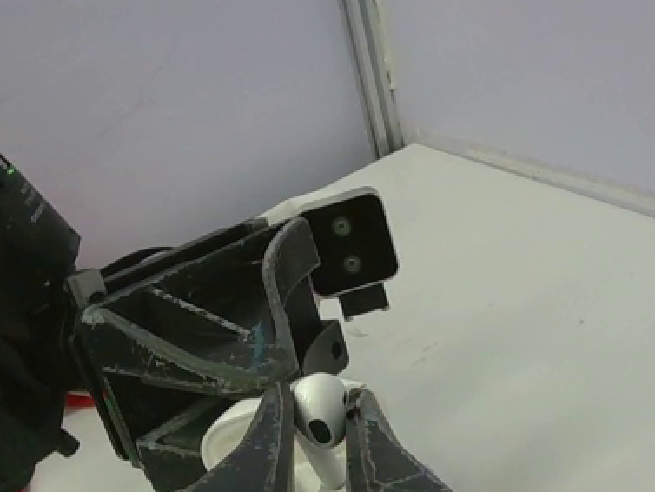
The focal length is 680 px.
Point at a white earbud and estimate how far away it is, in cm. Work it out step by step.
Location: (320, 393)
Edges: (319, 374), (319, 478)
Span in pixels = 478 - 374 = 104 px
Actual span ≈ 2.6 cm
Depth = focal length * actual span / span in pixels = 680 * 2.6 / 104 = 17.0 cm
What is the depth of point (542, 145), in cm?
66.0
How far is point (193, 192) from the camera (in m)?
0.771
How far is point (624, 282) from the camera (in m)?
0.520
